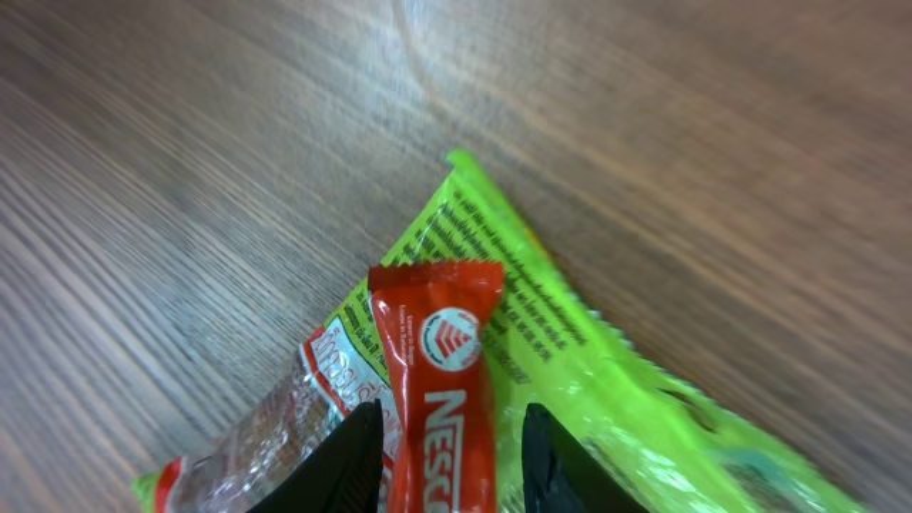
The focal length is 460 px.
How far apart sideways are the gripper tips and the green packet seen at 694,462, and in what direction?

To line the gripper up with the green packet seen at 694,462, it needs to move 6.0 centimetres to the right.

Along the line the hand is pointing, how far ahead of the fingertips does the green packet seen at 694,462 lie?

Along the tool axis, the green packet seen at 694,462 sits beyond the tool tip by 1.0 centimetres.

